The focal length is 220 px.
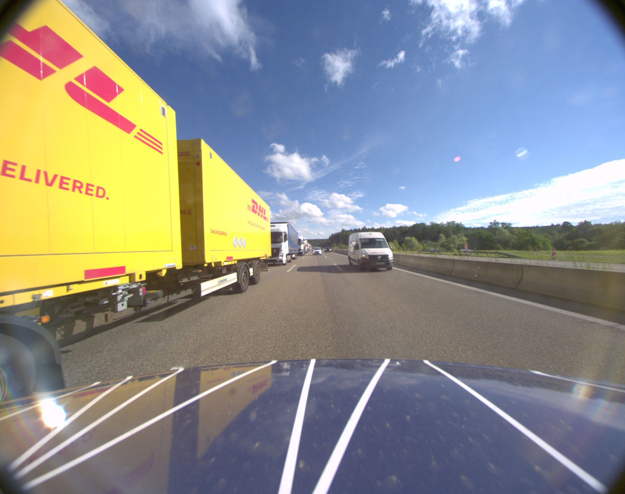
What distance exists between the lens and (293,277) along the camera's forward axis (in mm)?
12334

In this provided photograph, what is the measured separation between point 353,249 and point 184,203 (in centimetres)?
1214

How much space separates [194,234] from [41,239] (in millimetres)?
2876

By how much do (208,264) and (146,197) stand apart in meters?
2.18

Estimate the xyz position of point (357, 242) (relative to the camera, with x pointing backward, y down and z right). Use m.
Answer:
(-15.96, -0.53, 3.18)

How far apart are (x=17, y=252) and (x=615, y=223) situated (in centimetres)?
9201

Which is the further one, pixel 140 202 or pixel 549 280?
pixel 549 280

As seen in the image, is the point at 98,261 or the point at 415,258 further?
the point at 415,258

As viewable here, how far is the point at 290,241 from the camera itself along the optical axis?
2321 centimetres

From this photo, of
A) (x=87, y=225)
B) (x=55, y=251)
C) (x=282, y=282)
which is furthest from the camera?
(x=282, y=282)

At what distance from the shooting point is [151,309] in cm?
352

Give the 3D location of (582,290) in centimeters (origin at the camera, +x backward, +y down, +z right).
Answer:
(-553, 104, 679)

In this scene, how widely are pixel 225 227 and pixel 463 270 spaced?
10.2m

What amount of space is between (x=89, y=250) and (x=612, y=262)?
3443 centimetres

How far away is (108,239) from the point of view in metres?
2.67

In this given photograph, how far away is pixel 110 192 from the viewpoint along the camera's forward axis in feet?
8.85

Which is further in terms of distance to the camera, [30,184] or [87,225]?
[87,225]

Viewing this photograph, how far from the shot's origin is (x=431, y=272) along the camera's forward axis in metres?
12.4

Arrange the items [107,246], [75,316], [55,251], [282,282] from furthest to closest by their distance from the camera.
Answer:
[282,282] → [75,316] → [107,246] → [55,251]

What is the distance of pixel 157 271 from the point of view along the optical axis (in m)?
3.45

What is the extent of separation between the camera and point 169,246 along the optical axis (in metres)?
3.76

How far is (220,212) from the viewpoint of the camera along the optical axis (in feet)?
19.4

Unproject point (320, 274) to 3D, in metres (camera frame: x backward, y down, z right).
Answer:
(-13.31, 1.52, 0.40)
